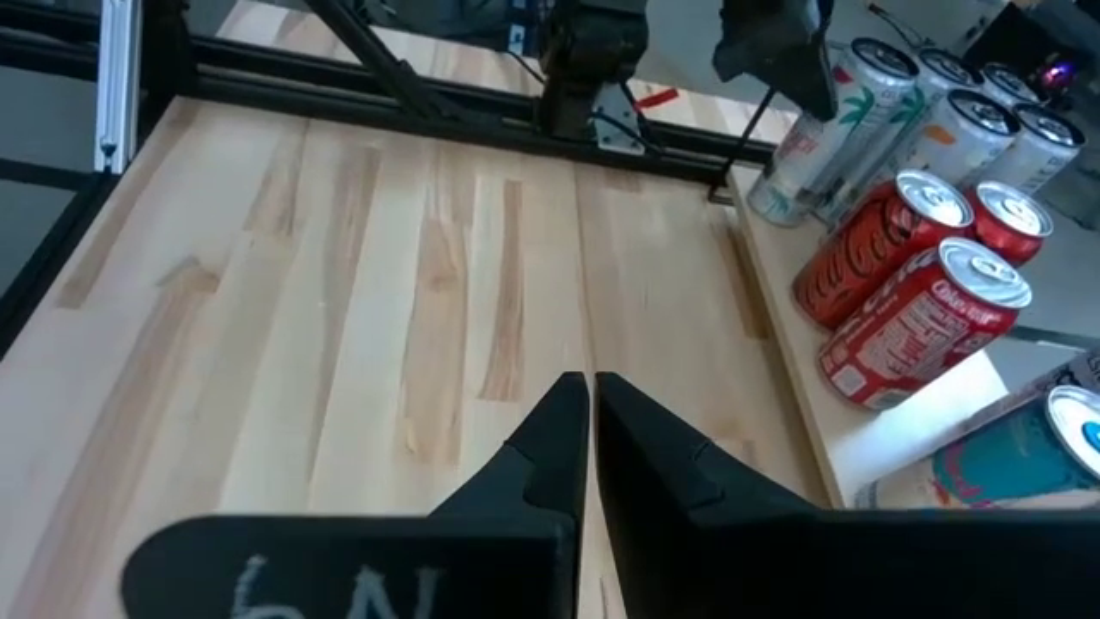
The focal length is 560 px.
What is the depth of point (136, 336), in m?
0.359
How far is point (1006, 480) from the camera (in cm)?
26.6
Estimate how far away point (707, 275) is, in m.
0.522
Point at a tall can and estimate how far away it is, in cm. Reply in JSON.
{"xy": [1049, 145], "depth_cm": 39.7}
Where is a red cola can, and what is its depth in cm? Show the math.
Location: (949, 303)
Edges: (890, 276), (950, 366)
Span in pixels = √((950 - 890)² + (366 - 276)²) = 108 px
True span ≈ 6.6 cm
Depth = focal length · true span / span in pixels = 560 · 6.6 / 108 = 34.2 cm
